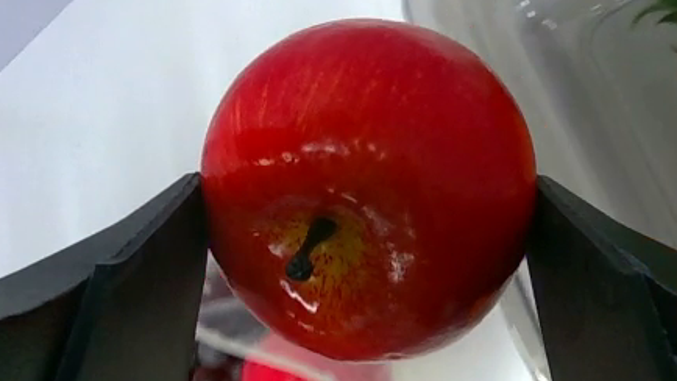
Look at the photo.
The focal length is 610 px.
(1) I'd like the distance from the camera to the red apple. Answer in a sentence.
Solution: The red apple appears at a camera distance of 0.110 meters.
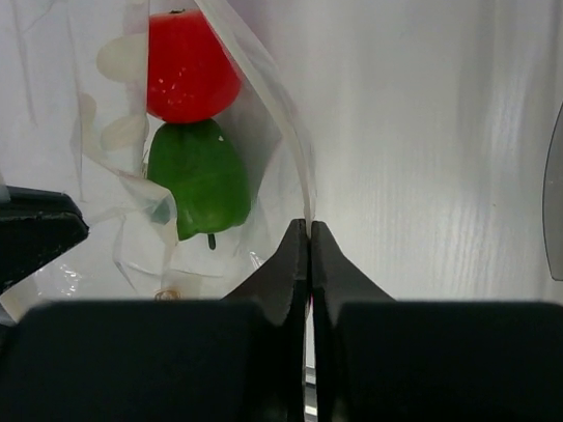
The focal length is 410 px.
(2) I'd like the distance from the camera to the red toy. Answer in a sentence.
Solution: The red toy appears at a camera distance of 0.263 meters.
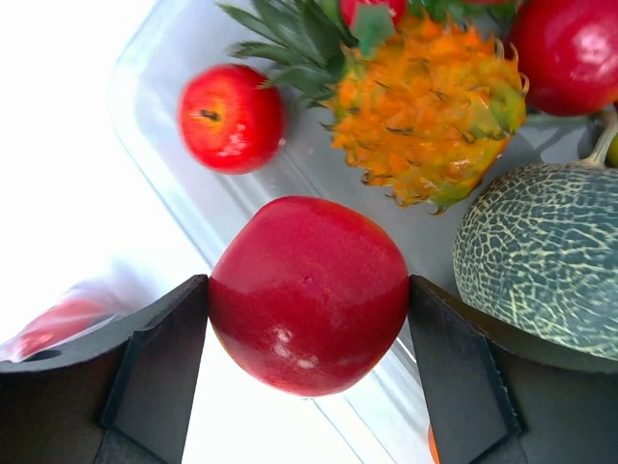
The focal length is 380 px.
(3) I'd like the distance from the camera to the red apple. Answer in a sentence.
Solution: The red apple appears at a camera distance of 0.255 meters.
